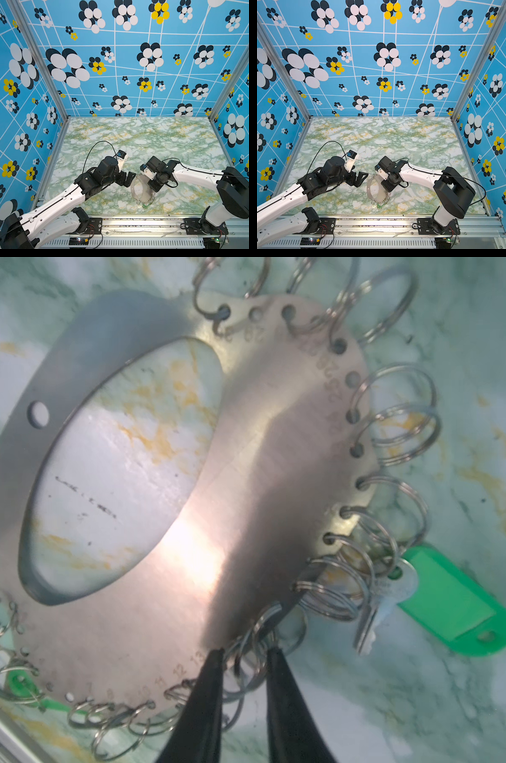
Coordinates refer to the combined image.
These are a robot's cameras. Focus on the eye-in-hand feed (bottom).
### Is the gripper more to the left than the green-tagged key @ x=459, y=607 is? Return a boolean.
True

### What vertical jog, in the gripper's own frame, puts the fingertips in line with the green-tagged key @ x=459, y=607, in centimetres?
up 1.5

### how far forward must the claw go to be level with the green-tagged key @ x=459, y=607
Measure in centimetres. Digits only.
0.8

